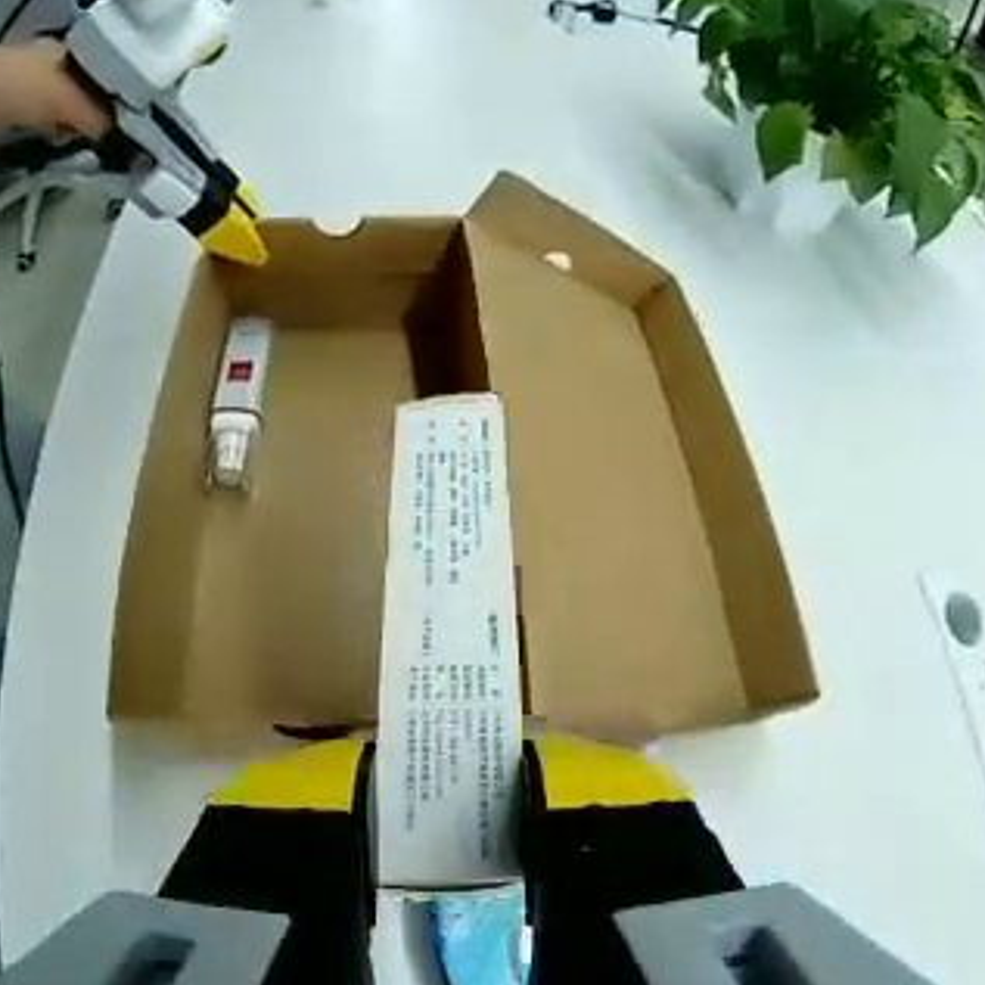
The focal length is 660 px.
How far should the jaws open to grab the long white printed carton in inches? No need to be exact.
1 inch

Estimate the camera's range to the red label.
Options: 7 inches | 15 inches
15 inches

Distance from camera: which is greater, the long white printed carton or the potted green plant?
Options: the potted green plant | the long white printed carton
the potted green plant

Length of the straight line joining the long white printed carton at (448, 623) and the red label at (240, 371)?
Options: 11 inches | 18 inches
11 inches

